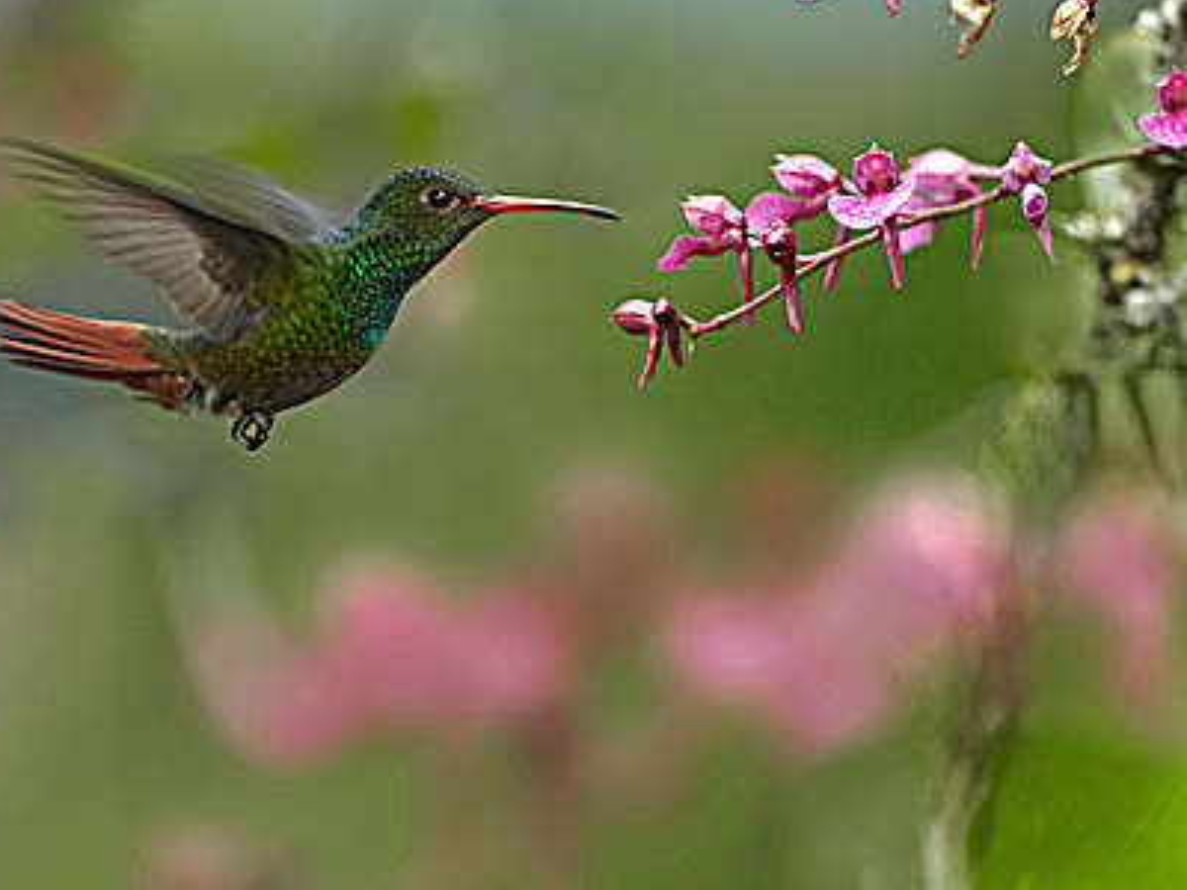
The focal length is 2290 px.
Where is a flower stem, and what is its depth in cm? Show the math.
Pixel: (912, 221)
Opposite edges: (686, 321), (1155, 143)
Size in the image = √((1155 - 686)² + (321 - 143)²) = 502 px
Physical size ≈ 6.7 cm
Distance from the camera = focal length · physical size / size in the image = 2290 · 6.7 / 502 = 30.6 cm
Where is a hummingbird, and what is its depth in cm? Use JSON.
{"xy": [238, 277], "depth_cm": 37.7}
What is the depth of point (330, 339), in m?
0.36
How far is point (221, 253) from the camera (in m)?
0.38
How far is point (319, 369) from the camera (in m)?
0.36
